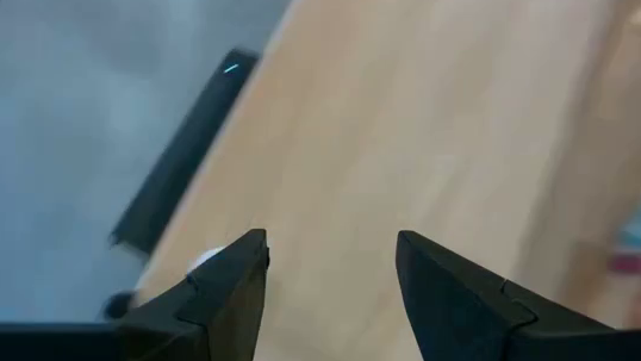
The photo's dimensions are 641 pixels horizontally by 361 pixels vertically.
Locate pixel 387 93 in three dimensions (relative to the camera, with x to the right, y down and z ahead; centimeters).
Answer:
(4.4, -5.7, 25.5)

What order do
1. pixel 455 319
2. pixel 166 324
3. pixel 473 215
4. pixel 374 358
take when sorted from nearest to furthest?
pixel 166 324, pixel 455 319, pixel 374 358, pixel 473 215

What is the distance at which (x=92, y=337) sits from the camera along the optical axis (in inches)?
1.30

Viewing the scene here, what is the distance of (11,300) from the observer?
1086 millimetres

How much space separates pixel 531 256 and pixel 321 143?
0.272 metres

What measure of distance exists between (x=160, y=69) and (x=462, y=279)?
136.8 cm

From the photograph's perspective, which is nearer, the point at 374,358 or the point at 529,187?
the point at 374,358

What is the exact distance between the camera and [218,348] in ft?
0.195

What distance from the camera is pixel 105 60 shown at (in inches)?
49.53

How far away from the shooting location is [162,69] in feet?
4.139

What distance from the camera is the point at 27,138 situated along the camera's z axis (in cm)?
118.8

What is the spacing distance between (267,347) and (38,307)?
3.971 feet

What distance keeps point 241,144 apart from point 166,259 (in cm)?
8.2

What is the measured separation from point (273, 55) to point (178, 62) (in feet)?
3.781

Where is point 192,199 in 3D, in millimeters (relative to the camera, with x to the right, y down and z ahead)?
(-78, 12, 231)

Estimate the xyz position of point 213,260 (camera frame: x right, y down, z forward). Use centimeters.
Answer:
(-2.3, 1.7, 8.2)

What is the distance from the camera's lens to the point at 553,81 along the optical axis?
0.869 feet

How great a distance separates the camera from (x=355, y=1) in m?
0.267

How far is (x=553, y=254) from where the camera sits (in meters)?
0.390

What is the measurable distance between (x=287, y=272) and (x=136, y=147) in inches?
44.85

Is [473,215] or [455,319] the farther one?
[473,215]

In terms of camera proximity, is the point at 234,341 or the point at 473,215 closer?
the point at 234,341

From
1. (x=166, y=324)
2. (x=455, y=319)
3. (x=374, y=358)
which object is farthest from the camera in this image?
(x=374, y=358)
